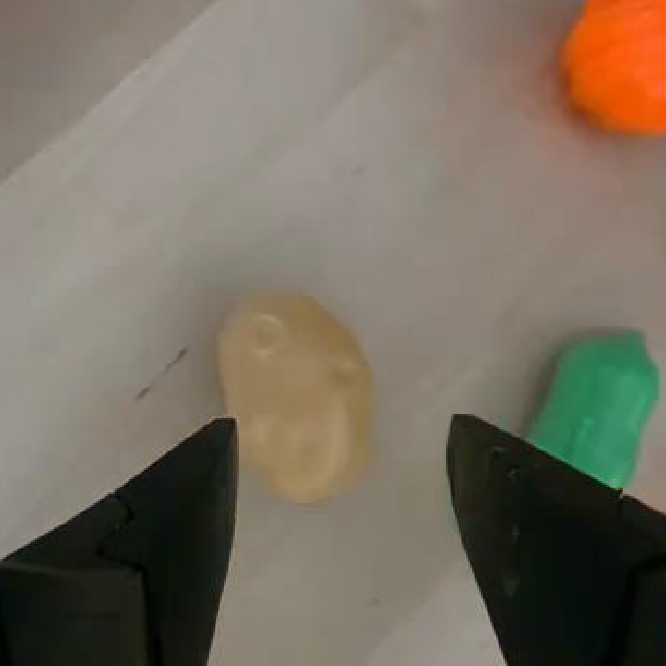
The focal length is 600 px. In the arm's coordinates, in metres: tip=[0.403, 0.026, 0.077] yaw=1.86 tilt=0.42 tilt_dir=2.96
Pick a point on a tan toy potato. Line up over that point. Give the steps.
Tan toy potato: at (295, 369)
Spot straight below the gripper: (278, 416)
Gap right in the picture ≈ 0.005 m
Gap up in the picture ≈ 0.012 m
Picture right, in the arm's axes = (cos(yaw), sin(yaw)) = (cos(1.86), sin(1.86)) = (-0.285, 0.958)
Picture up, in the arm's axes = (-sin(yaw), cos(yaw)) = (-0.958, -0.285)
Move = gap right × picture right + gap up × picture up = 0.005 × (-0.285, 0.958) + 0.012 × (-0.958, -0.285) = (-0.013, 0.001) m
Target = tip + move = (0.403, 0.026) + (-0.013, 0.001) = (0.390, 0.027) m
Distance to move = √((-0.013)² + 0.001²) = 0.013 m
Lined up before moving (within 0.02 m)? 0.013 < 0.02, so yes
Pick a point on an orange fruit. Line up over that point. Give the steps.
Orange fruit: at (657, 52)
Spot straight below the gripper: (278, 416)
Gap right in the picture ≈ 0.112 m
Gap up in the picture ≈ 0.104 m
Picture right, in the arm's axes = (cos(yaw), sin(yaw)) = (cos(1.86), sin(1.86)) = (-0.285, 0.958)
Picture up, in the arm's axes = (-sin(yaw), cos(yaw)) = (-0.958, -0.285)
Move = gap right × picture right + gap up × picture up = 0.112 × (-0.285, 0.958) + 0.104 × (-0.958, -0.285) = (-0.132, 0.078) m
Target = tip + move = (0.403, 0.026) + (-0.132, 0.078) = (0.271, 0.104) m
Distance to move = √((-0.132)² + 0.078²) = 0.153 m
Lined up before moving (within 0.02 m)? 0.153 ≥ 0.02, so no
